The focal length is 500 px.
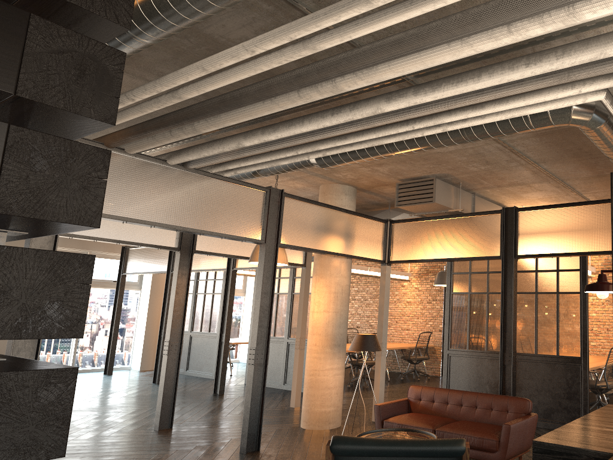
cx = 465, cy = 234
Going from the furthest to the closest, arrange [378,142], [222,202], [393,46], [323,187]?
[323,187], [222,202], [378,142], [393,46]

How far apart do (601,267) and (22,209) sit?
9.64 m

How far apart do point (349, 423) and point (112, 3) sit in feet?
18.7

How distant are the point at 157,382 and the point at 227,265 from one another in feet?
9.28

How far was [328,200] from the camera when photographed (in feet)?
21.5

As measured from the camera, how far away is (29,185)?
1.62 metres

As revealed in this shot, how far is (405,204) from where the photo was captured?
6.42 meters

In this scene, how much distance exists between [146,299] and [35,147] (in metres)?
11.9

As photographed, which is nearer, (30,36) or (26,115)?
(30,36)

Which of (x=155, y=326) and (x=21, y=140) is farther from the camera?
(x=155, y=326)

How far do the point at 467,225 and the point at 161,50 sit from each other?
3.88m

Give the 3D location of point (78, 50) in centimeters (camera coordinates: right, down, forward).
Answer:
(-136, -65, 176)

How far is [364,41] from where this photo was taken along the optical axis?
314 cm

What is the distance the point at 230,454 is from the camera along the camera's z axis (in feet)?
16.2

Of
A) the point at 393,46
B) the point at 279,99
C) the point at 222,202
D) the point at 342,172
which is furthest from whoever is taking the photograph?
the point at 342,172

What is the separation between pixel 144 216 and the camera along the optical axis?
433cm

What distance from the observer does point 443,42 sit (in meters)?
2.38

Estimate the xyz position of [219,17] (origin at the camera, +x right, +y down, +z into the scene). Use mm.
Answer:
(-1443, -1276, 2925)

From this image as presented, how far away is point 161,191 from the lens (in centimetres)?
447

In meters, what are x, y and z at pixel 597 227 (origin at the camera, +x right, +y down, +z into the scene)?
(1.47, -0.08, 5.51)

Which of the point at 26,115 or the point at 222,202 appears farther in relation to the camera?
the point at 222,202

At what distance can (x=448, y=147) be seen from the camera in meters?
5.06

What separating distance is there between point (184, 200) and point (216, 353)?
689 centimetres
